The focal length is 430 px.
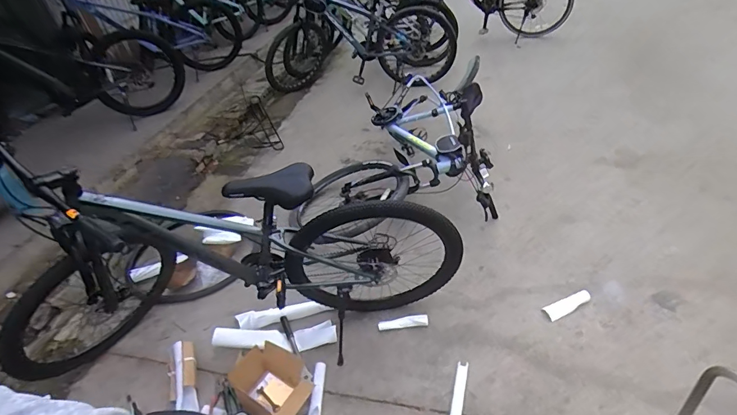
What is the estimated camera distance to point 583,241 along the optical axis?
2.090 m

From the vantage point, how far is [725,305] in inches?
68.80

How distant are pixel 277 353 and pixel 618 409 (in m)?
1.215

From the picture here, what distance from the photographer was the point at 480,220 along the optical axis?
224.4 cm

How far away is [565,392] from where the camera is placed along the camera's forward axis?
150.9cm

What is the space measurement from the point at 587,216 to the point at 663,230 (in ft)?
1.120

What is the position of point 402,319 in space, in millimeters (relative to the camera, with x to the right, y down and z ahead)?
(143, 470, 1812)

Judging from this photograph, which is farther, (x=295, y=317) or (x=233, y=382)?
(x=295, y=317)

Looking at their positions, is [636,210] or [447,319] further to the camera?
[636,210]

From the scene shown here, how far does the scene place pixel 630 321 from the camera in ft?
5.601

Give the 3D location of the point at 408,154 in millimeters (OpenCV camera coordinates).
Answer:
(256, -335, 2754)

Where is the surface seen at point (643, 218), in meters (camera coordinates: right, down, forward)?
(1.424, 0.057, 2.238)

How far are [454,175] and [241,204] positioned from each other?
129.9 cm

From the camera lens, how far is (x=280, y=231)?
148.8 centimetres

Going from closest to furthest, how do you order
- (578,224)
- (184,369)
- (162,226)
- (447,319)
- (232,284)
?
(162,226), (184,369), (447,319), (232,284), (578,224)

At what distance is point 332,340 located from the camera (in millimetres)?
1761

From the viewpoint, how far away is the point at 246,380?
5.404 feet

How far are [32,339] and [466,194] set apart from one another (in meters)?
2.041

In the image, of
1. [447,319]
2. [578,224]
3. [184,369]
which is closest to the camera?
[184,369]

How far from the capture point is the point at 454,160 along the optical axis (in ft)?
7.210

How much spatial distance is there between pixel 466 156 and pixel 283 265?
1051 mm

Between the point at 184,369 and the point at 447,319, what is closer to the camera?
the point at 184,369

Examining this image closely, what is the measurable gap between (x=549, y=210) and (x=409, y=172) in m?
0.792
